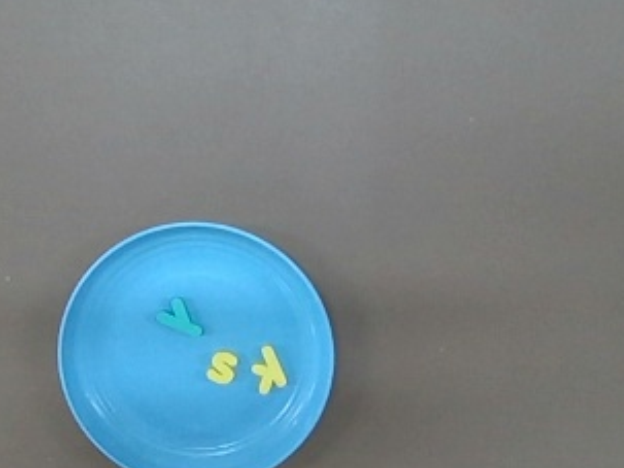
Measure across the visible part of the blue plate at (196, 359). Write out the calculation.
Real size ≈ 19.7 cm
Edges: (58, 355), (332, 355)
Size in pixels = 332 - 58 = 274 px
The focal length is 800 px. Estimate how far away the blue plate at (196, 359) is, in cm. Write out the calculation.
Distance from the camera = focal length × real size / size in pixels = 800 × 19.7 / 274 = 57.5 cm
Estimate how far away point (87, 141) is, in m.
0.572
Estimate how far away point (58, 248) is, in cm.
58.6
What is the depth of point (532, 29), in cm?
54.9
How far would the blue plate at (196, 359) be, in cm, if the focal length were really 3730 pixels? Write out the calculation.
Distance from the camera = focal length × real size / size in pixels = 3730 × 19.7 / 274 = 268.2 cm
